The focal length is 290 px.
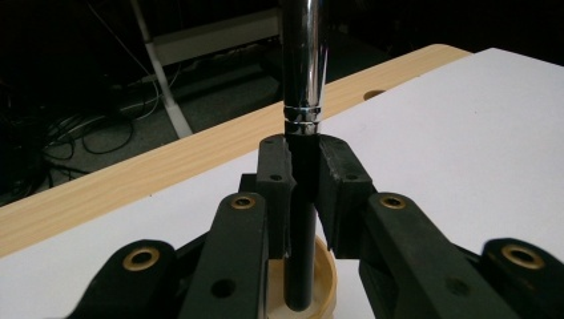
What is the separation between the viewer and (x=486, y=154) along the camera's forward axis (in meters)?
0.304

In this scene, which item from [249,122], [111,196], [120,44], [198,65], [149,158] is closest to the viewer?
[111,196]

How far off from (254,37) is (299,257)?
1.551 meters

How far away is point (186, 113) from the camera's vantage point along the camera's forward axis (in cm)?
152.8

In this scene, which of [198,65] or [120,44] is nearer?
[120,44]

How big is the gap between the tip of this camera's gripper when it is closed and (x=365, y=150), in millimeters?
221

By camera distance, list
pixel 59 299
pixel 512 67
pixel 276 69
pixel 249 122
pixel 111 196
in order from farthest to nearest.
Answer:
pixel 276 69 > pixel 512 67 > pixel 249 122 > pixel 111 196 > pixel 59 299

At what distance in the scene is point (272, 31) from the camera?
1.501m

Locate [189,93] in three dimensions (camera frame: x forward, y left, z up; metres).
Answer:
(1.667, 0.536, 0.383)

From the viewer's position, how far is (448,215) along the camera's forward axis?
25.2 centimetres

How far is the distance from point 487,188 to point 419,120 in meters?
0.114

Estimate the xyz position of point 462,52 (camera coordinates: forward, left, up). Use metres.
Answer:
(0.526, -0.330, 0.197)

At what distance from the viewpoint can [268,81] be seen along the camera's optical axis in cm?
174.0

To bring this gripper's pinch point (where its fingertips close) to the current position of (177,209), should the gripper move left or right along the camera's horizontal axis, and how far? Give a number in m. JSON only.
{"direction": "left", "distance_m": 0.108}

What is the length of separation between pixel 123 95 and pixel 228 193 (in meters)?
1.669

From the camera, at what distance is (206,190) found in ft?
0.938

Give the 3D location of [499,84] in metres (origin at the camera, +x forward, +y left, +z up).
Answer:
(0.405, -0.307, 0.107)

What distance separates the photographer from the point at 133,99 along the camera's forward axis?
1663 mm

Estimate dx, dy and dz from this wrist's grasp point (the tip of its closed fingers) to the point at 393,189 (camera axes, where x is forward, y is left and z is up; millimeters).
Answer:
(164, -96, -26)

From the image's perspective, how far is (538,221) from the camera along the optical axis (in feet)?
0.799

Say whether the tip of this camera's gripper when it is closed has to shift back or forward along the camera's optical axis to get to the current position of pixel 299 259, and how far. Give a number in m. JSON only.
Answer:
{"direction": "back", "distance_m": 0.018}

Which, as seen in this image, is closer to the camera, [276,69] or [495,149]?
[495,149]

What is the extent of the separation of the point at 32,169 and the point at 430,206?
1.465 meters

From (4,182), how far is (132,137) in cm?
50.4

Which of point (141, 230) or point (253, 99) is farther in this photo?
point (253, 99)

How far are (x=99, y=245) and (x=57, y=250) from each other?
37mm

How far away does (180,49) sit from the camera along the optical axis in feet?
4.529
